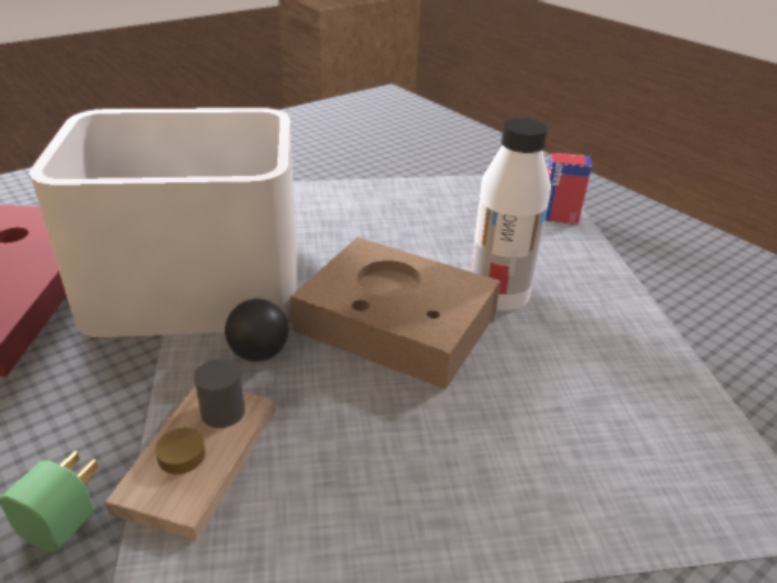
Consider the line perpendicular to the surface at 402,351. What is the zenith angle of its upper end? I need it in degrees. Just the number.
90
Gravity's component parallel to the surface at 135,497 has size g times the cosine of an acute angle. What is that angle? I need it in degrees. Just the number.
90
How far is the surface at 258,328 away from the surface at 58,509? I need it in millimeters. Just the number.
155
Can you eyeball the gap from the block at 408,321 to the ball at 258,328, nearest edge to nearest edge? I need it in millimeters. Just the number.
11
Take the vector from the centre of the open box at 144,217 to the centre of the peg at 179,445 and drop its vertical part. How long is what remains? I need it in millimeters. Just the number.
186
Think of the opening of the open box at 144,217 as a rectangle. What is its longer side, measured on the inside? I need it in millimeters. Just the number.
146
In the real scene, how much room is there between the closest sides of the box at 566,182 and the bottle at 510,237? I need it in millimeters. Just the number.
106
